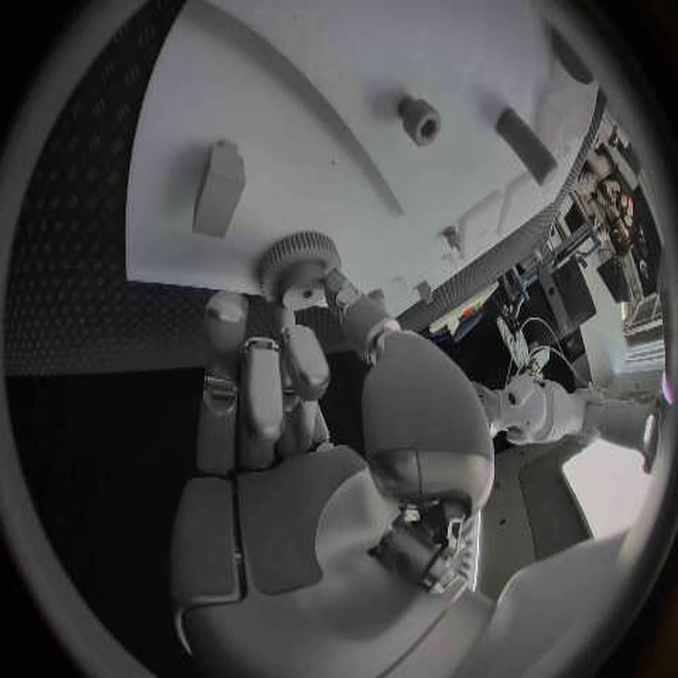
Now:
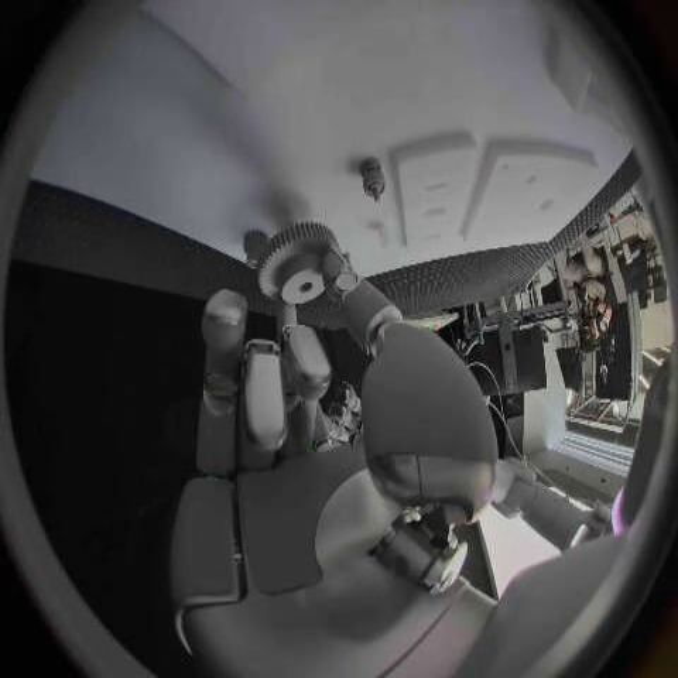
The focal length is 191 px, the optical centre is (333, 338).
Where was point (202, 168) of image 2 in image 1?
[358, 267]
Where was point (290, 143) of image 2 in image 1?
[410, 240]
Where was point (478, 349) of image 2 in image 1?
[526, 306]
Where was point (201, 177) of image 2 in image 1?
[354, 272]
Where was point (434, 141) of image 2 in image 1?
[477, 208]
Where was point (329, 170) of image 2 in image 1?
[425, 245]
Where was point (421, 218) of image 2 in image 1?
[471, 244]
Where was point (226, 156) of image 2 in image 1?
[375, 256]
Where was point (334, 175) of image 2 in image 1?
[426, 246]
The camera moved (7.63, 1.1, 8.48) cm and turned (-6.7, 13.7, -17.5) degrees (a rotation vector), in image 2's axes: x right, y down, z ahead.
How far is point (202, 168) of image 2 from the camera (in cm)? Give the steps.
In image 1: (358, 267)
Lens distortion: too large to triangulate
Depth ~ 7.8 cm
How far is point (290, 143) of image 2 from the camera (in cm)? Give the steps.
In image 1: (410, 240)
Lens distortion: too large to triangulate
Depth ~ 7.9 cm
